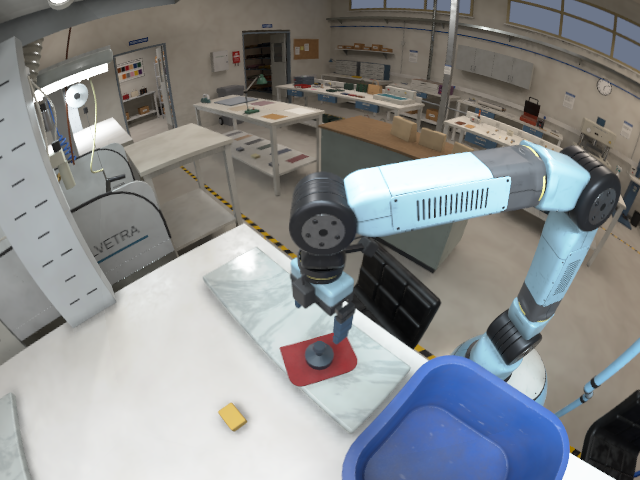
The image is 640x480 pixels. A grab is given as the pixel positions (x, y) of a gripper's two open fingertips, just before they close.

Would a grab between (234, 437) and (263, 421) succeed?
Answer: No

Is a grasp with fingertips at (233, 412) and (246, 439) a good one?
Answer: No

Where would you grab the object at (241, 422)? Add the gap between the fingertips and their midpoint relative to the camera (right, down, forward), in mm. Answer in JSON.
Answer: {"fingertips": [[222, 425], [244, 410]], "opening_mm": 61, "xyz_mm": [-183, 379, 492]}

